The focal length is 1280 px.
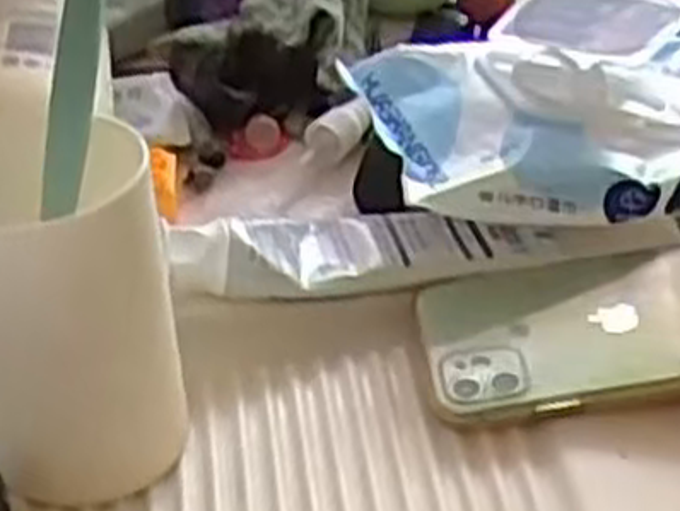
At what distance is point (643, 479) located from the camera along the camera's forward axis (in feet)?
1.41

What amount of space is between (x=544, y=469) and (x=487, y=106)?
167 millimetres

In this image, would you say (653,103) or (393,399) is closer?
(393,399)

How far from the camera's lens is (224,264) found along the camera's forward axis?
48.9cm

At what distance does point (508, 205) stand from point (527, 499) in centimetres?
13.0

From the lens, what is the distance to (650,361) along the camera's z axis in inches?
17.82

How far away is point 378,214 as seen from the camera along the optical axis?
1.741ft

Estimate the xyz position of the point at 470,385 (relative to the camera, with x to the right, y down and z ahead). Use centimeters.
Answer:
(4.7, 4.7, 45.6)

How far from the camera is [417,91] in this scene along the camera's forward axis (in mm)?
545

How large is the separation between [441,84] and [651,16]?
0.10 meters

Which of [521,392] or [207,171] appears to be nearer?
[521,392]

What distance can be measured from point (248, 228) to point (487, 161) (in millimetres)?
98

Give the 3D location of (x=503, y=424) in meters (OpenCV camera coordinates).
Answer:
(0.058, 0.060, 0.451)

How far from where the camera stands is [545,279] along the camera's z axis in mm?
513

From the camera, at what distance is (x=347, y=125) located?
0.59 metres

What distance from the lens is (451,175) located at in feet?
1.65

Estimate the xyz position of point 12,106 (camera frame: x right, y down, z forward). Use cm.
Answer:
(-11.9, -5.4, 48.4)

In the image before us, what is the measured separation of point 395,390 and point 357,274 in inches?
2.21

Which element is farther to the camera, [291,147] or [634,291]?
[291,147]

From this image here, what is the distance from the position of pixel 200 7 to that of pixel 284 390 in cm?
27.2

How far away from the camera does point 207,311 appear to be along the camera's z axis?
50.3 cm
